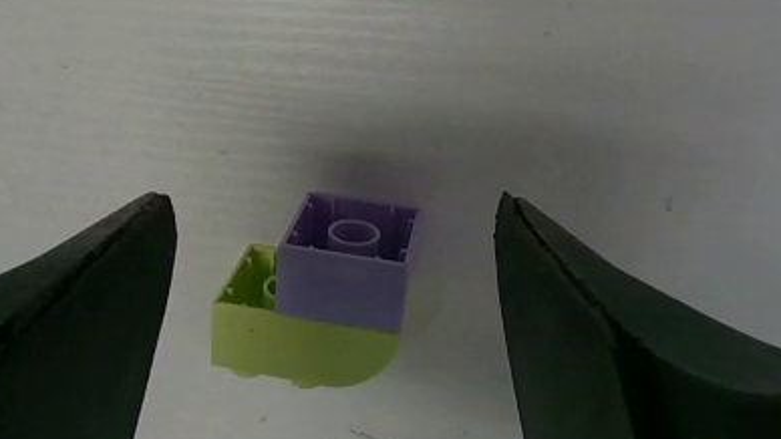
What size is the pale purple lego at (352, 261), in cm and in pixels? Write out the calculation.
Actual size ~ 3.1 cm
Endpoints: (277, 251), (407, 269)
Size in the image = sqrt((407 - 277)**2 + (269 - 251)**2) = 131 px
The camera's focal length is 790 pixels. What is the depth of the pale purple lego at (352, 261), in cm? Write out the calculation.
Depth = focal length * actual size / size in the image = 790 * 3.1 / 131 = 18.7 cm
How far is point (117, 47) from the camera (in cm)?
21.0
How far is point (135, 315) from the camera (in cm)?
12.6
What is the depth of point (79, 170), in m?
0.225
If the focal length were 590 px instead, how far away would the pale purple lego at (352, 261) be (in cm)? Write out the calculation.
Depth = focal length * actual size / size in the image = 590 * 3.1 / 131 = 14.0 cm
